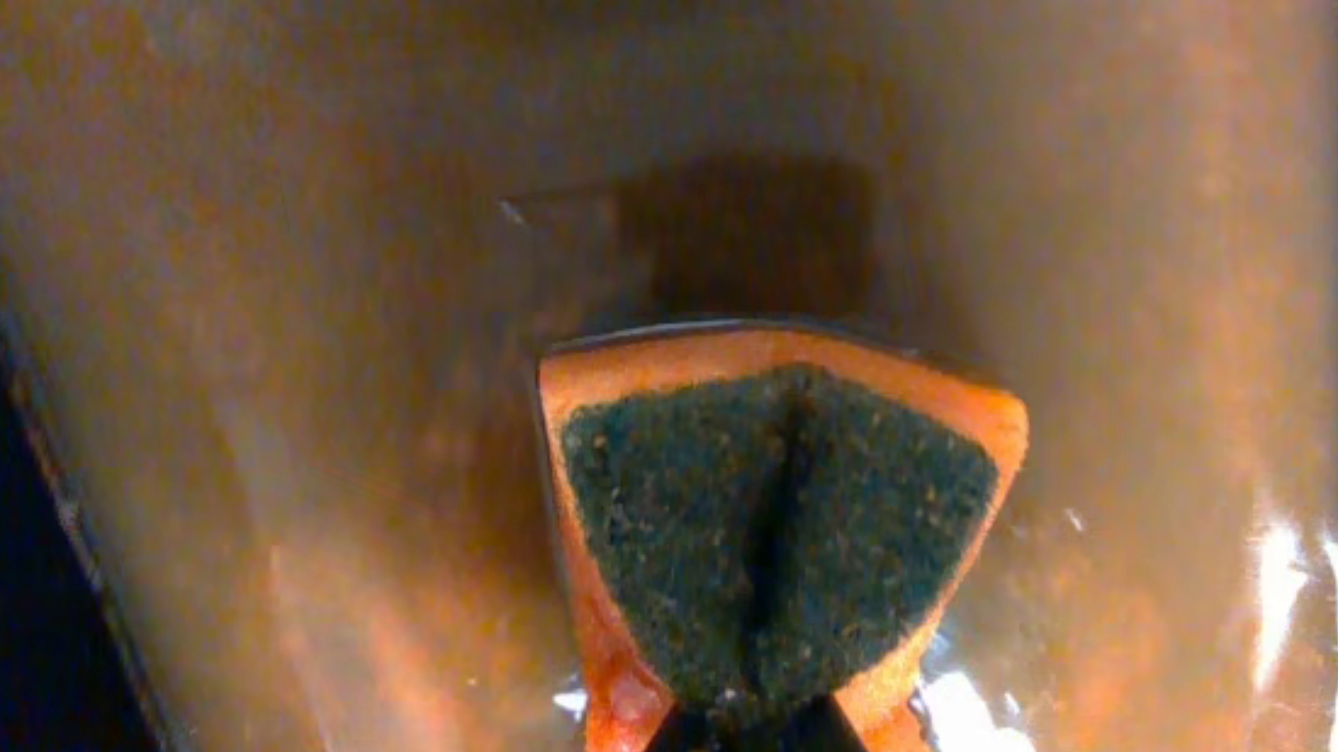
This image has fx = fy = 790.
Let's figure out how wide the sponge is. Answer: 0.041 meters wide.
